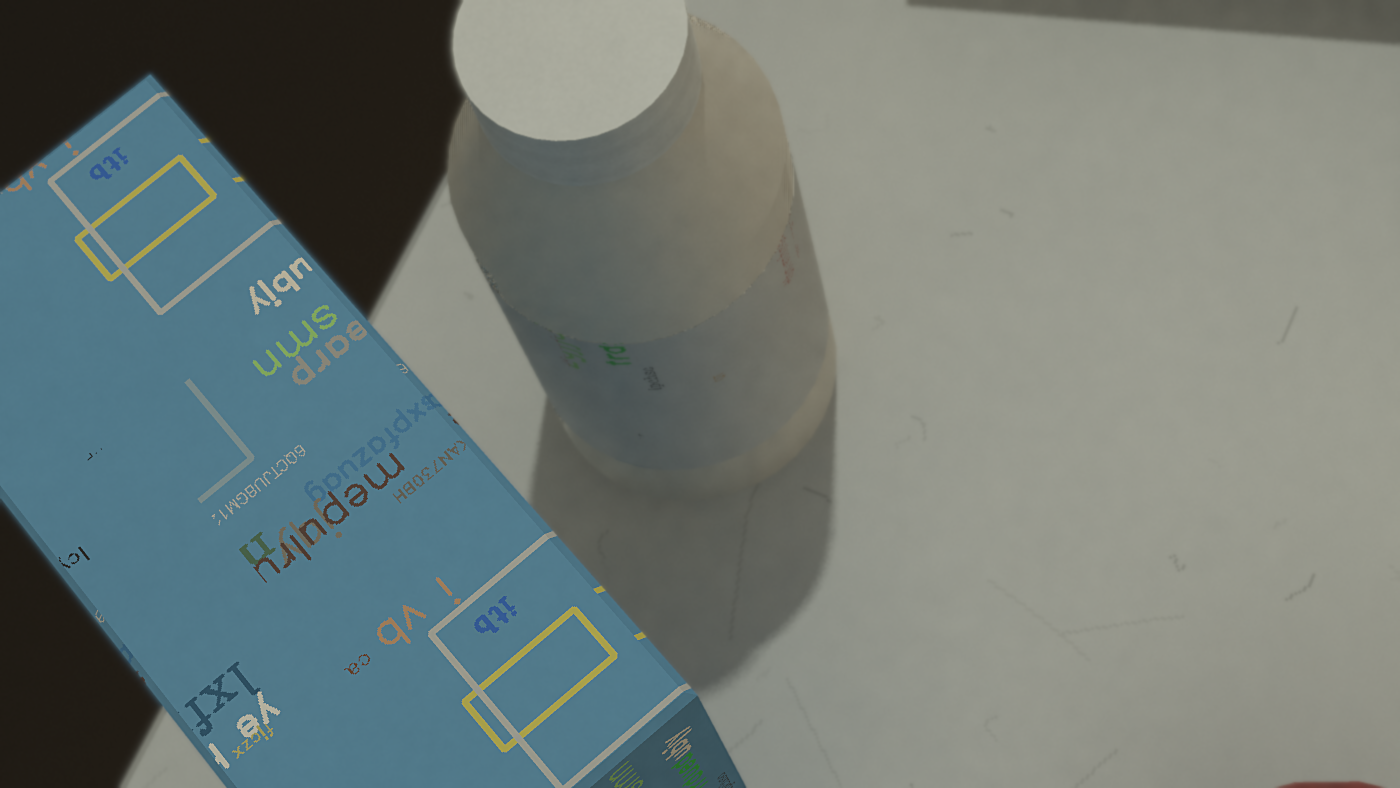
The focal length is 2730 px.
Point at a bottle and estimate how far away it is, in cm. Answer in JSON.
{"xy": [643, 237], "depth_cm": 35.7}
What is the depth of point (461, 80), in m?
0.341
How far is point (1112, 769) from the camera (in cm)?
41.2
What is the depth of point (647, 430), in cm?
40.7
